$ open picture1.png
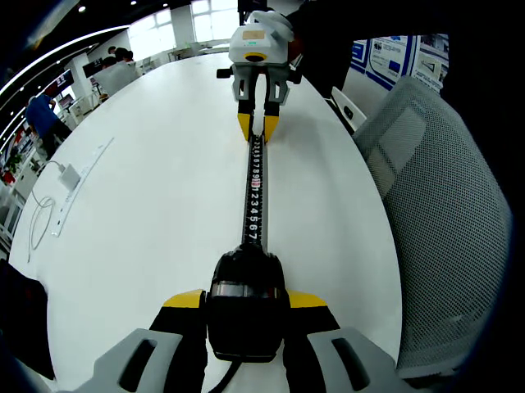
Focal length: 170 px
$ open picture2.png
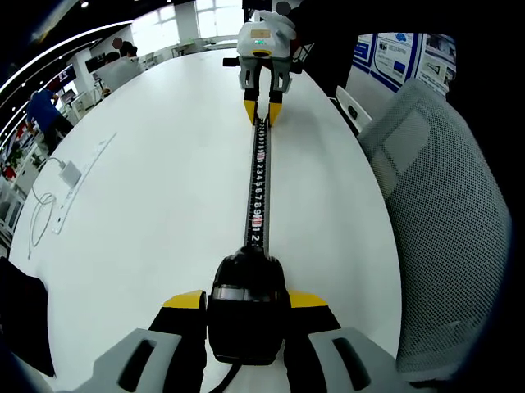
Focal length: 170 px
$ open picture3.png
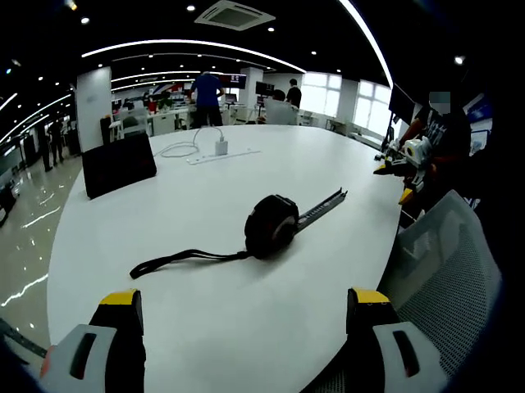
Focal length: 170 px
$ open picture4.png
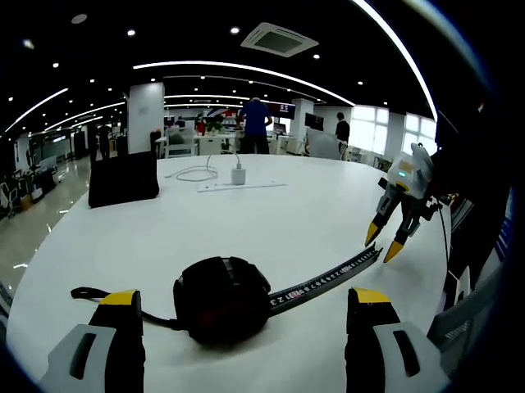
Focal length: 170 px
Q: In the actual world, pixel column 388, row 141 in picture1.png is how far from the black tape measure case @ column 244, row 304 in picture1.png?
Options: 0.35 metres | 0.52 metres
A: 0.35 metres
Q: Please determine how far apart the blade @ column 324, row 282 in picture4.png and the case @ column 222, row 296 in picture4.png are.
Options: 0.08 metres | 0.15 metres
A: 0.15 metres
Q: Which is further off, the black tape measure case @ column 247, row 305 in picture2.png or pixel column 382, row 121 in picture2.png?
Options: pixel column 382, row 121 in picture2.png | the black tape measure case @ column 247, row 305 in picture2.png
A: pixel column 382, row 121 in picture2.png
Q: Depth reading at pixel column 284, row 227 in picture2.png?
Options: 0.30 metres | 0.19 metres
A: 0.19 metres
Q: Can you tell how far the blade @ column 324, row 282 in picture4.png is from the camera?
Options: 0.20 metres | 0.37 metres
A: 0.20 metres
